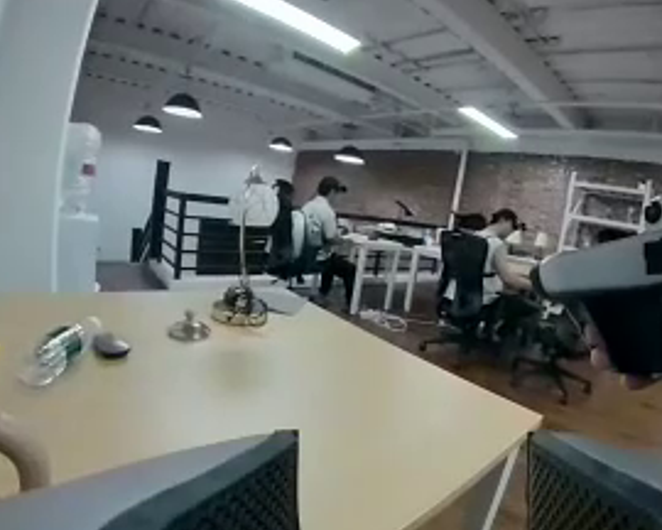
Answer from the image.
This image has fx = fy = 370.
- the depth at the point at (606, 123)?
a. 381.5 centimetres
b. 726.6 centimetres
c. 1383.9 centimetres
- a. 381.5 centimetres
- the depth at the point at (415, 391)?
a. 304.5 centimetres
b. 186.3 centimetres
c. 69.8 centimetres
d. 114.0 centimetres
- c. 69.8 centimetres
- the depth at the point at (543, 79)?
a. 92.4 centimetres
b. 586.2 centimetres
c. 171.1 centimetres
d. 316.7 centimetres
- d. 316.7 centimetres
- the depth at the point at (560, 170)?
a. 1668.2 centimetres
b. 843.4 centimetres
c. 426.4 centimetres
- c. 426.4 centimetres
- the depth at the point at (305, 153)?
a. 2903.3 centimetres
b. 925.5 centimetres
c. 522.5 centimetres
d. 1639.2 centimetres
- c. 522.5 centimetres
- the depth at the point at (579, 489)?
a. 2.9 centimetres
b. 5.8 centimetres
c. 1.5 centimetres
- b. 5.8 centimetres
